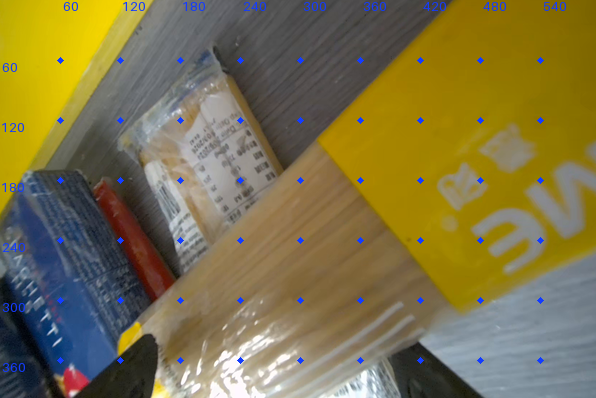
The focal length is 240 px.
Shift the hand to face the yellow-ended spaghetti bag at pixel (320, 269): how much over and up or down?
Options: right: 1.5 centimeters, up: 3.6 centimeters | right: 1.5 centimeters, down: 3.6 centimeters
right: 1.5 centimeters, up: 3.6 centimeters

